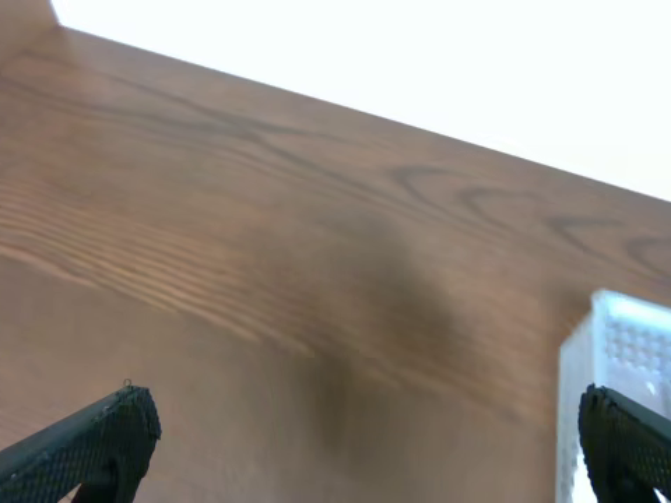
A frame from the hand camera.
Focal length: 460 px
Measured in 3D, the distance from the surface at 109,192 to the surface at 605,91 is 54.1 cm.
Seen from the camera, the surface at 49,303 lies at a depth of 41.1 cm.
The straight-line distance between the surface at 207,323 and the surface at 404,180 is 27.5 cm.
Between the surface at 404,180 and the surface at 207,323, the greater distance from the camera belongs to the surface at 404,180.
